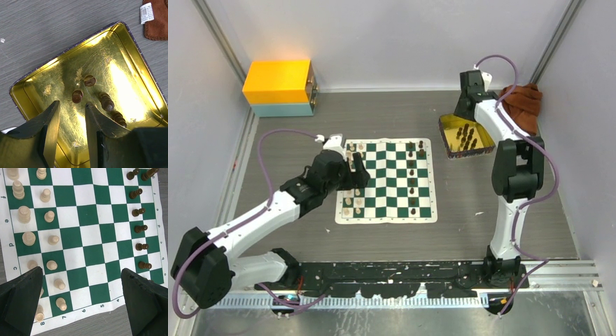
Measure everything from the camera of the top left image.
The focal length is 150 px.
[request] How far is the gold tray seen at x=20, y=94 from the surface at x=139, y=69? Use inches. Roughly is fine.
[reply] 7 in
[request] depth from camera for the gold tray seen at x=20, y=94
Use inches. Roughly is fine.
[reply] 8 in
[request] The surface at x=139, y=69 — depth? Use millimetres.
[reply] 235 mm
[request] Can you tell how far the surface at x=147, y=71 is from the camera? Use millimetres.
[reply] 201 mm
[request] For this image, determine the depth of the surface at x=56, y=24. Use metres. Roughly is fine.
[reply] 0.23 m
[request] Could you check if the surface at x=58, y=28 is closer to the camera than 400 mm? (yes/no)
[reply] Yes
